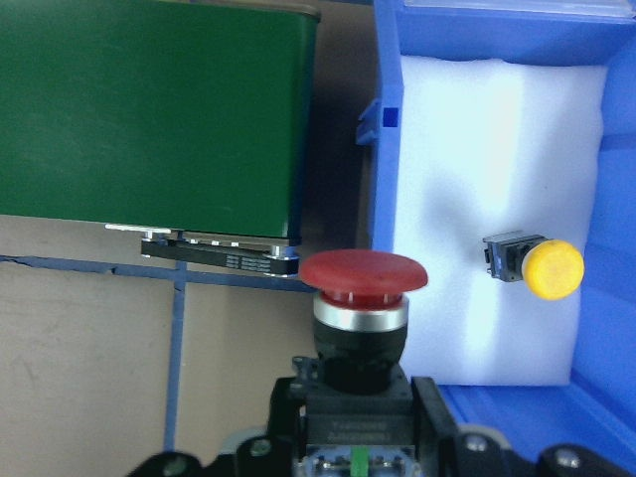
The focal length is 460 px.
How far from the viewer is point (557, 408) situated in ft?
1.168

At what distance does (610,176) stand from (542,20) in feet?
0.412

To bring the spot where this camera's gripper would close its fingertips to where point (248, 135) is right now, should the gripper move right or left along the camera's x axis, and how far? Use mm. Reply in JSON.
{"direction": "left", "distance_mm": 60}

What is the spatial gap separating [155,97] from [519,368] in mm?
347

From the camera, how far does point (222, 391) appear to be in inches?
16.41

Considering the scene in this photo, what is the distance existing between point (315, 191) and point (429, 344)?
157mm

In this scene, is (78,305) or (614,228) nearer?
(614,228)

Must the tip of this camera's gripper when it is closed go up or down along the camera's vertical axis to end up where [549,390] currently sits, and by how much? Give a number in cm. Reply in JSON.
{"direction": "down", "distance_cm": 6.7}

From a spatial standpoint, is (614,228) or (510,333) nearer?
(614,228)

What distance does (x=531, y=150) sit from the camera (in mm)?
355

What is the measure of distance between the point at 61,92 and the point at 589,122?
1.256 ft

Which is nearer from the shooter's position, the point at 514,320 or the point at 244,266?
the point at 244,266

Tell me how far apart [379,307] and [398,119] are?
5.15 inches

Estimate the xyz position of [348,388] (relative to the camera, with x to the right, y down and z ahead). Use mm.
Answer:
(9, 47, 146)

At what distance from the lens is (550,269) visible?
0.945 ft

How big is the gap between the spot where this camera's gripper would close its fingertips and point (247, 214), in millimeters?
185

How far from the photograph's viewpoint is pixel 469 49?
1.109ft

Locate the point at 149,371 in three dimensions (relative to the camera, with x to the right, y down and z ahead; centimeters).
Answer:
(-15.2, 11.9, 41.3)

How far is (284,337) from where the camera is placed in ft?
1.344

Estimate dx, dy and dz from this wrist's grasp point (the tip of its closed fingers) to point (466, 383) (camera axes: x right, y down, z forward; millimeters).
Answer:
(109, 62, 221)

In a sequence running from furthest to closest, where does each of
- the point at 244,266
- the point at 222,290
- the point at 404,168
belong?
the point at 222,290 → the point at 404,168 → the point at 244,266

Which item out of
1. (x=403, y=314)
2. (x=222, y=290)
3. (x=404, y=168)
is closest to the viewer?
(x=403, y=314)

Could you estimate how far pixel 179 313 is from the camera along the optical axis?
0.405 meters

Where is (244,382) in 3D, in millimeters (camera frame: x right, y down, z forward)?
(-67, 129, 416)

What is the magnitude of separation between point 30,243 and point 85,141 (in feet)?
0.463

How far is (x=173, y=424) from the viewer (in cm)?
42.0

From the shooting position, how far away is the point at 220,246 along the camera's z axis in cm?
34.0
